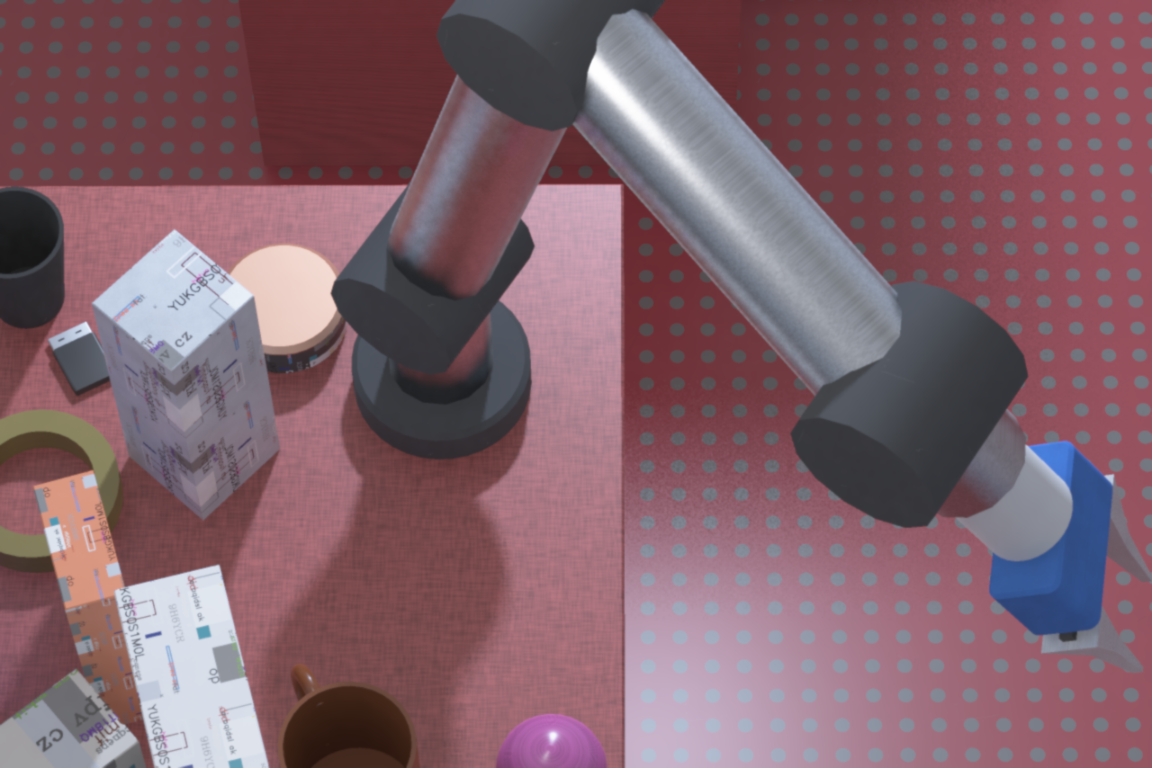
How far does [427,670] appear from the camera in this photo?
2.611 metres

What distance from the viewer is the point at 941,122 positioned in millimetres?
3823

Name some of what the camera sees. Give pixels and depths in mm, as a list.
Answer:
- plug [80,358]: 2712 mm
- box [89,586]: 2437 mm

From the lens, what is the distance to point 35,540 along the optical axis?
8.633 ft

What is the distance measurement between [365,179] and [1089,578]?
1617 millimetres

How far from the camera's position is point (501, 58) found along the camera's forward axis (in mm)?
2178

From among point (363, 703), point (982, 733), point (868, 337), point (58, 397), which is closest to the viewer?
point (868, 337)

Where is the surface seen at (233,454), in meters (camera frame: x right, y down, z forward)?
(-0.222, 0.046, 2.633)

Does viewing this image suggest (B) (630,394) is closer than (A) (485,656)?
No

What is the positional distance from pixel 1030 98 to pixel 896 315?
1.704m

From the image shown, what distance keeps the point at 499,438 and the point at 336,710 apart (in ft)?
0.818

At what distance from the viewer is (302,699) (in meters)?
2.492

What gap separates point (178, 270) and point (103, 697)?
0.903 feet

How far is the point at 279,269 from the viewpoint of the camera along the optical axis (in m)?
2.711

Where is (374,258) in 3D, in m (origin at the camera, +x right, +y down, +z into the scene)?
(-0.125, -0.078, 2.533)

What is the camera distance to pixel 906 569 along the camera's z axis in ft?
11.831

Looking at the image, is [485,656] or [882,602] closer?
[485,656]

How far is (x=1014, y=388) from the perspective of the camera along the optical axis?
2182 millimetres
